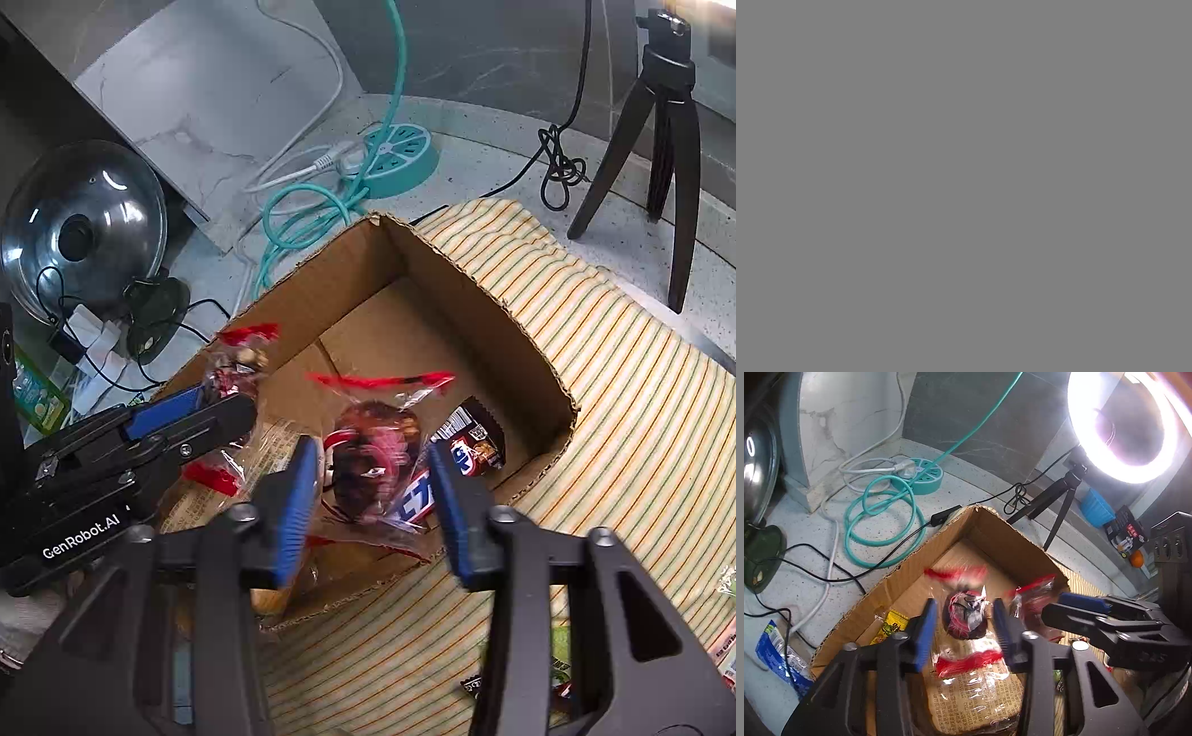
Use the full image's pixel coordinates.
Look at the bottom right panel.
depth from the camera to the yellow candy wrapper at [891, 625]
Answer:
15.4 cm.
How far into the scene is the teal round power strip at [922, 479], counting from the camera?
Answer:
31.8 cm.
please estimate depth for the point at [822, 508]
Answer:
23.5 cm.
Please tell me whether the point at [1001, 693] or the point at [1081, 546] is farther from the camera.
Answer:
The point at [1081, 546].
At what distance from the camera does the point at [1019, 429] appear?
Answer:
28.0 cm.
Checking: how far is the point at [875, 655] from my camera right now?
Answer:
6.3 cm.
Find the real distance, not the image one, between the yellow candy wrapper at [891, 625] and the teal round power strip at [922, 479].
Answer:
28.1 cm.
